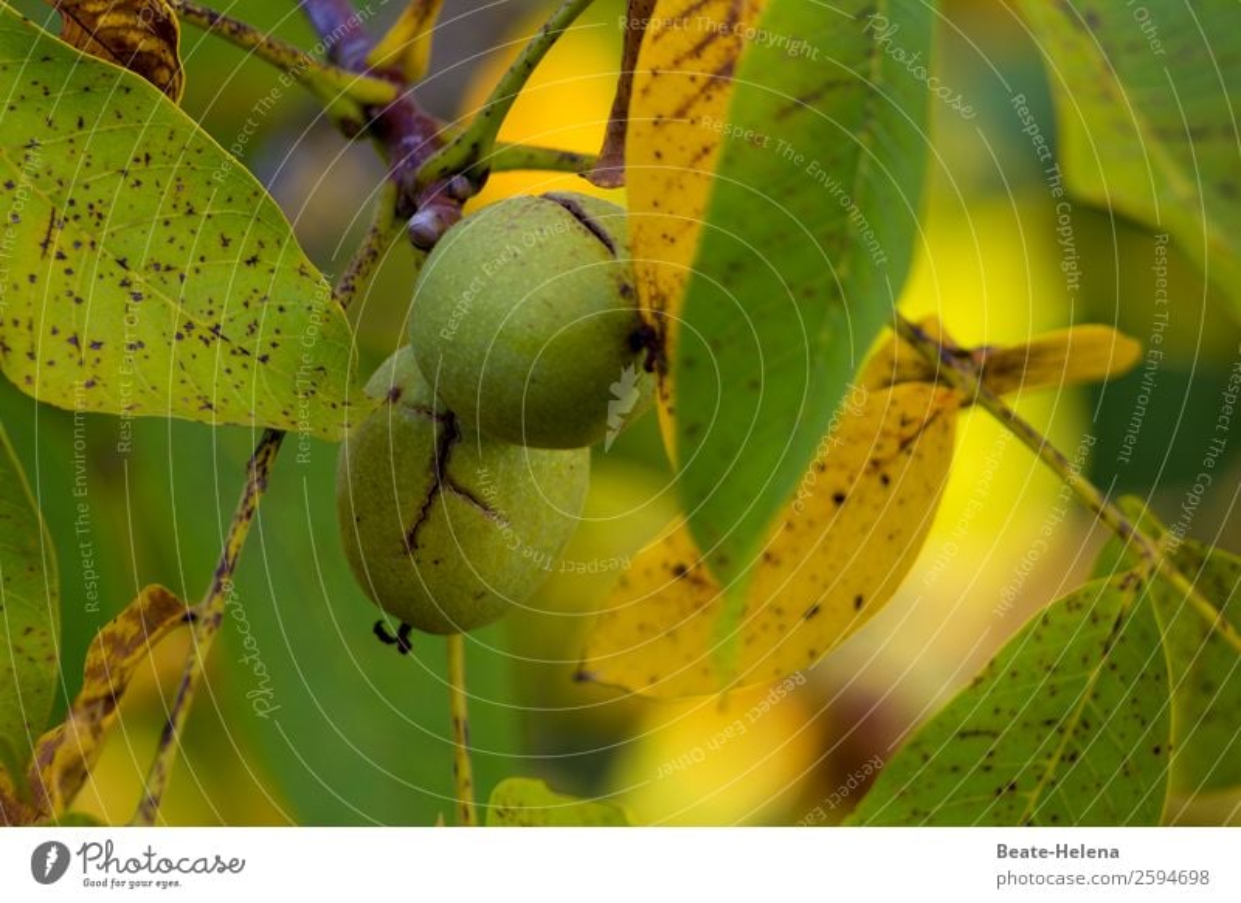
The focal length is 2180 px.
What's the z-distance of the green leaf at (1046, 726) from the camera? 16.6 inches
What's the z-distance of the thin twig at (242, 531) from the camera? 15.8 inches
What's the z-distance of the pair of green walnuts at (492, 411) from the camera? 14.2 inches
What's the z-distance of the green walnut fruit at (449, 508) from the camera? 15.2 inches
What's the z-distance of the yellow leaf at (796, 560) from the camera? 15.8 inches
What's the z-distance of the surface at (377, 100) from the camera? 15.5 inches
